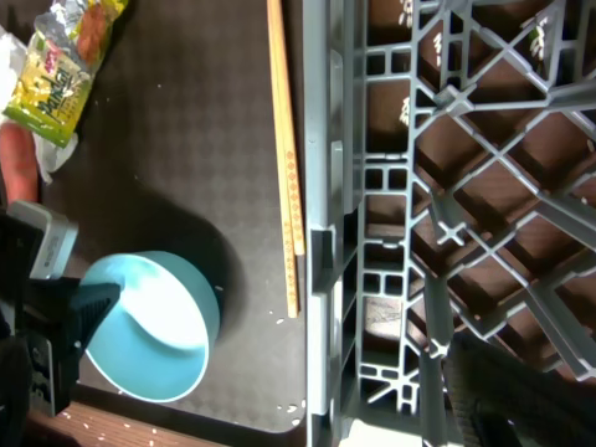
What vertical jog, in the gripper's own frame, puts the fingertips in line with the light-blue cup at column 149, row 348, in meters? Down by 0.175 m
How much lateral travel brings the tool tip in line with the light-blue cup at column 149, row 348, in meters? Left by 0.080 m
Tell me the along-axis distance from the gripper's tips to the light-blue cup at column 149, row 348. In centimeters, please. 20.0 cm
